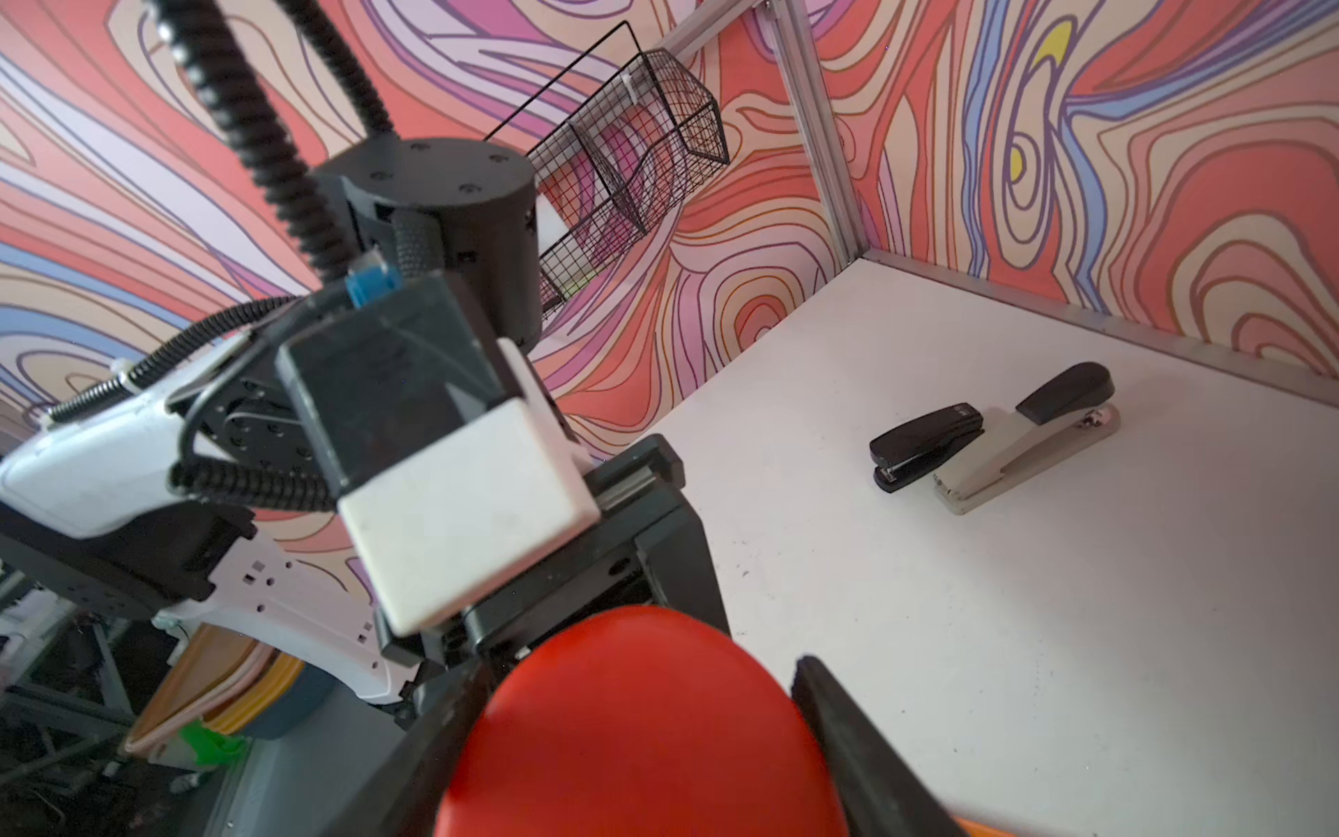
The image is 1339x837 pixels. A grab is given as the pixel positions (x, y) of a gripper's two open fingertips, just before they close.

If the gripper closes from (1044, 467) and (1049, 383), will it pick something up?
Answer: Yes

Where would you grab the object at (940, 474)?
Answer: [[1002, 414], [1047, 464]]

